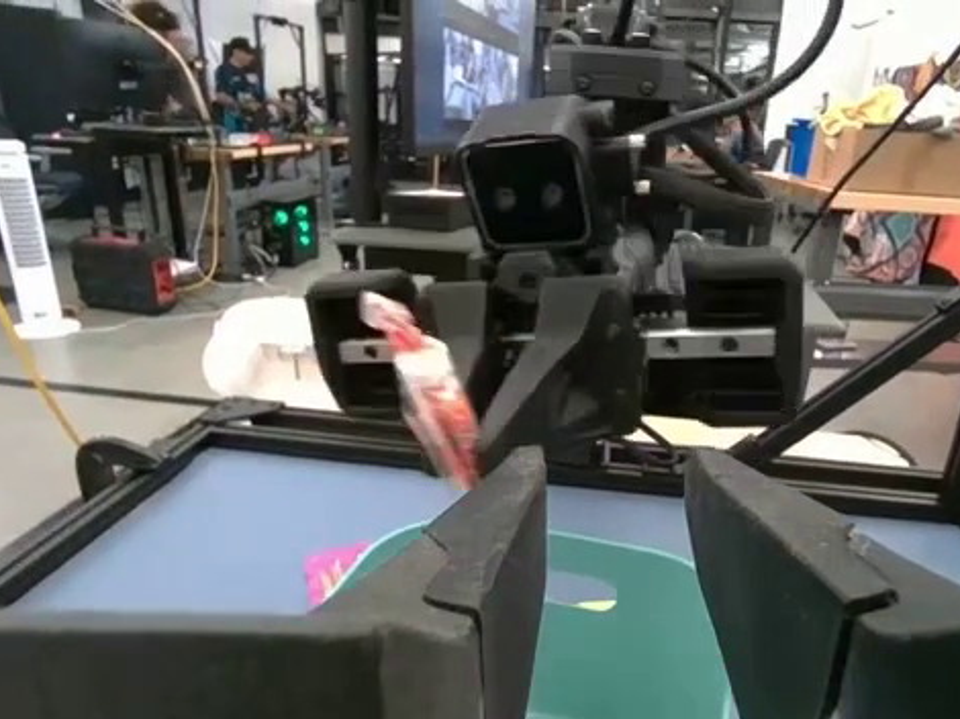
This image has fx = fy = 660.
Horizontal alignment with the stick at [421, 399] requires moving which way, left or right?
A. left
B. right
A.
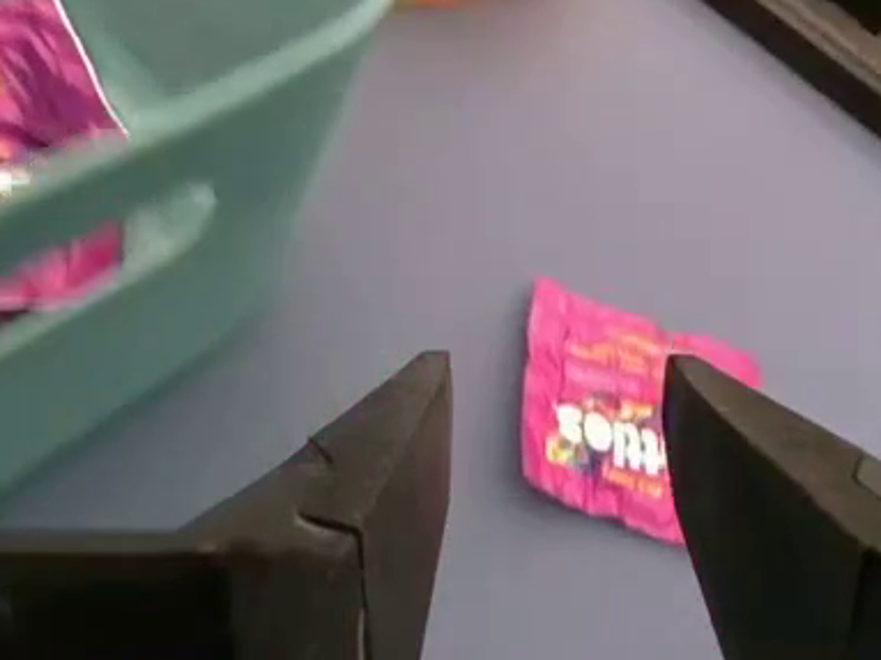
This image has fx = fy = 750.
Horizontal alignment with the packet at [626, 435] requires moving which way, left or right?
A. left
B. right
B.
